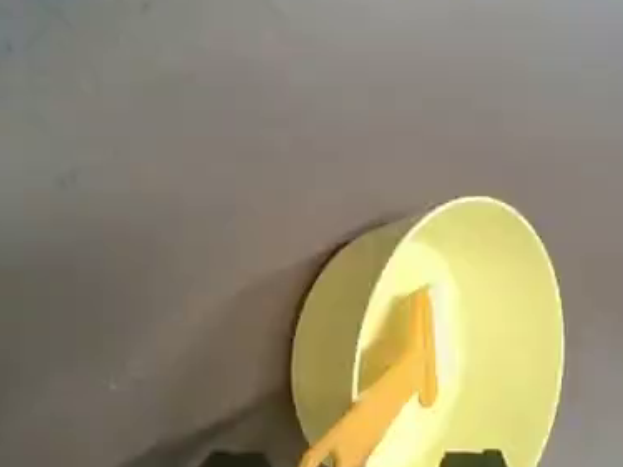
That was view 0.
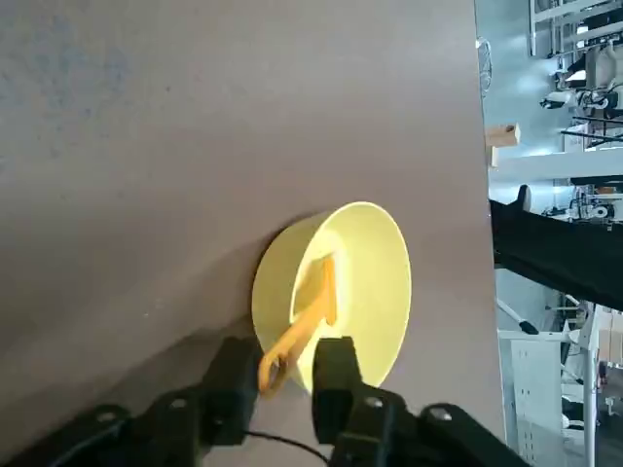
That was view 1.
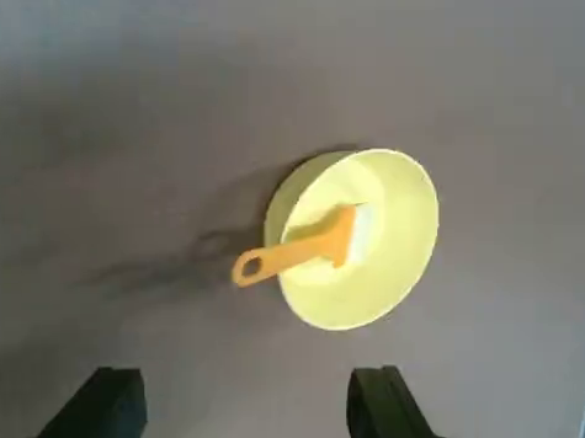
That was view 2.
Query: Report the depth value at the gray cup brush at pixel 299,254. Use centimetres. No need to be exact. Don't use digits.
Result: twenty-seven centimetres
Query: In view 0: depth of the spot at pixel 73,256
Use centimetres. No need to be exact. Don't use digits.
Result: eighteen centimetres
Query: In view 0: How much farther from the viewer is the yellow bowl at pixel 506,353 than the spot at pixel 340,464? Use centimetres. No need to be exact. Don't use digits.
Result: ten centimetres
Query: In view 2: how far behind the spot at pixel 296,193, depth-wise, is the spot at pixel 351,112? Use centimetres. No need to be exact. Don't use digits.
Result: four centimetres
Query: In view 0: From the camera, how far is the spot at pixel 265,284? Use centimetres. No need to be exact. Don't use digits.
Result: twenty-one centimetres
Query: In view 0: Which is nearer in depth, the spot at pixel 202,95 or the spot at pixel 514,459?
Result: the spot at pixel 202,95
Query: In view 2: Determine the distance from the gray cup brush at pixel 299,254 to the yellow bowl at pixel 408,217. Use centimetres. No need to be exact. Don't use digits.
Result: ten centimetres
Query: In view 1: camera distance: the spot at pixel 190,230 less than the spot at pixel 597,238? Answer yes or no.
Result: yes
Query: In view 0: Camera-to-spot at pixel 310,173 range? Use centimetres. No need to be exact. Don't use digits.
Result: twenty-three centimetres
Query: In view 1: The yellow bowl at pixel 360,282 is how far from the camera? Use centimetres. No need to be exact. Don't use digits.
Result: twenty-seven centimetres
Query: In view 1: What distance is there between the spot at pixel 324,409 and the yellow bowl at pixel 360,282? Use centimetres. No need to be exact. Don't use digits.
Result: sixteen centimetres
